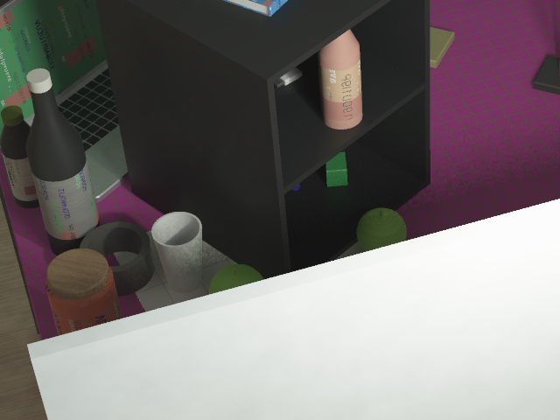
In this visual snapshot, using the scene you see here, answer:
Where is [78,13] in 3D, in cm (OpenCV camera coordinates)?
(-31.4, -30.5, 233.0)

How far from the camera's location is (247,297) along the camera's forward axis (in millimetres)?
1469

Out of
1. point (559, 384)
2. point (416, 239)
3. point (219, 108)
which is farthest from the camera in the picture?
point (219, 108)

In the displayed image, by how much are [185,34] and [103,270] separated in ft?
1.025

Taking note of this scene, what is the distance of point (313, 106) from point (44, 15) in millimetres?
509

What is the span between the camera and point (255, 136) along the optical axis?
1853 mm

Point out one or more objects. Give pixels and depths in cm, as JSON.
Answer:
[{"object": "bottle", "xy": [340, 82], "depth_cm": 191.6}]

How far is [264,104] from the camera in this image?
70.77 inches

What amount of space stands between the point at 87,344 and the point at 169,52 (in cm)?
56.2

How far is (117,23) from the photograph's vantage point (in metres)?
1.949

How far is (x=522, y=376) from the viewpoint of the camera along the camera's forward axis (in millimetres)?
1686

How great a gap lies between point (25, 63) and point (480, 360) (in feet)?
3.145

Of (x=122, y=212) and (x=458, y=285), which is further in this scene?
(x=122, y=212)

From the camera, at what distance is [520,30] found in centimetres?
241.6

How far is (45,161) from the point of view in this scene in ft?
6.501

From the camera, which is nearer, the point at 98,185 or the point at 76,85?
the point at 98,185

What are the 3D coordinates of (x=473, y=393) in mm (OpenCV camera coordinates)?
(217, 205, 1679)

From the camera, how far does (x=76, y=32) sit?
2.339 m
